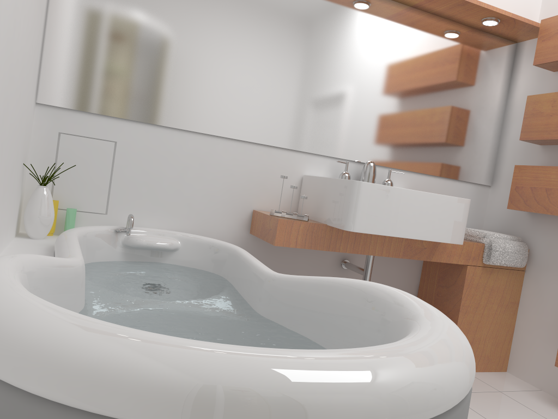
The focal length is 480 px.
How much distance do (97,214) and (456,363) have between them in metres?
1.83

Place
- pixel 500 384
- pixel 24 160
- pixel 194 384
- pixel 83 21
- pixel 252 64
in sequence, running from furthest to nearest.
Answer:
pixel 500 384, pixel 252 64, pixel 83 21, pixel 24 160, pixel 194 384

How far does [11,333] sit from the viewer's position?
60 centimetres

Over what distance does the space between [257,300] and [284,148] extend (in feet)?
3.53

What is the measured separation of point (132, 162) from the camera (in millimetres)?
2220

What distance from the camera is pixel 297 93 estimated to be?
2.47 metres

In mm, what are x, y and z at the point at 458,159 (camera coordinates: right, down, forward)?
(1070, -298, 2890)

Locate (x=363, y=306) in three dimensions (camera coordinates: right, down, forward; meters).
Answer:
(0.22, 0.25, 1.24)

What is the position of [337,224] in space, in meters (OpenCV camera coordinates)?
(0.26, 0.07, 2.13)

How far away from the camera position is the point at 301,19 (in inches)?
95.8

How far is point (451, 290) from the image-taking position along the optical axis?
2.64m

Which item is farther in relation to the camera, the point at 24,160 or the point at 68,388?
the point at 24,160

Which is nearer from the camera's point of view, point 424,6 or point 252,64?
point 252,64

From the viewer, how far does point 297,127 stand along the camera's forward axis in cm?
249

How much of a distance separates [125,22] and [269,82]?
0.71m

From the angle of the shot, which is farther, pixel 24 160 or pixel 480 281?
pixel 480 281

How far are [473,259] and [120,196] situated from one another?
5.98 feet

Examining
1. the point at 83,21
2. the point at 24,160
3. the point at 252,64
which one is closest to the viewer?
the point at 24,160

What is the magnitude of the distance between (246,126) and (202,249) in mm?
655

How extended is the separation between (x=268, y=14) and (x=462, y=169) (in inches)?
57.8

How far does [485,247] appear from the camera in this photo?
2.58 metres

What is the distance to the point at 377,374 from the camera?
0.63m

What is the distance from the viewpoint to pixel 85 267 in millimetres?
1836
